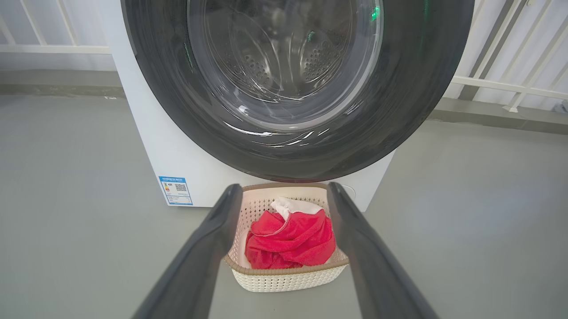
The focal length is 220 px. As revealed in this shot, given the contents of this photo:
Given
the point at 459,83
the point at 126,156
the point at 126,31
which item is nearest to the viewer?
the point at 126,31

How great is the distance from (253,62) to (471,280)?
0.794m

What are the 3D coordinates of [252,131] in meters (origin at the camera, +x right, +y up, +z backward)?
(-0.071, 0.084, -0.456)

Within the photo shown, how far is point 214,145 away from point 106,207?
19.51 inches

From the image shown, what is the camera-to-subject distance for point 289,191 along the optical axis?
601 mm

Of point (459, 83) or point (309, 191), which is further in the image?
point (459, 83)

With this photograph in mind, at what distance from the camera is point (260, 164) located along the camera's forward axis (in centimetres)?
48.0

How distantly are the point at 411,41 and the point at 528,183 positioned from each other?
112.6cm

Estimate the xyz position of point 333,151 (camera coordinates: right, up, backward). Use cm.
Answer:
(10.0, 4.2, -46.2)

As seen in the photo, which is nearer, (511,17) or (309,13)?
(309,13)

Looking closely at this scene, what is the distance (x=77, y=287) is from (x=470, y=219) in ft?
3.893

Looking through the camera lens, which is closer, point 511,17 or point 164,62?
point 164,62

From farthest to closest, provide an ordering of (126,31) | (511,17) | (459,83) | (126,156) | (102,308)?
(459,83), (511,17), (126,156), (102,308), (126,31)

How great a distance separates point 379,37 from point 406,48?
0.048 m

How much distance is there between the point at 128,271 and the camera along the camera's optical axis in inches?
20.56

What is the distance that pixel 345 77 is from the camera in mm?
413

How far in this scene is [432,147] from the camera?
113.3 cm

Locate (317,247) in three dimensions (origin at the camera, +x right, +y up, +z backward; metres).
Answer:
(0.071, -0.172, -0.484)

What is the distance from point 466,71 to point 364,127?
5.006ft

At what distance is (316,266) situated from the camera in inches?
15.98

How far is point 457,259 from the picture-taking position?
624 millimetres

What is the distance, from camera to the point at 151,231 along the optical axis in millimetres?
614

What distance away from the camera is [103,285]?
49.0cm
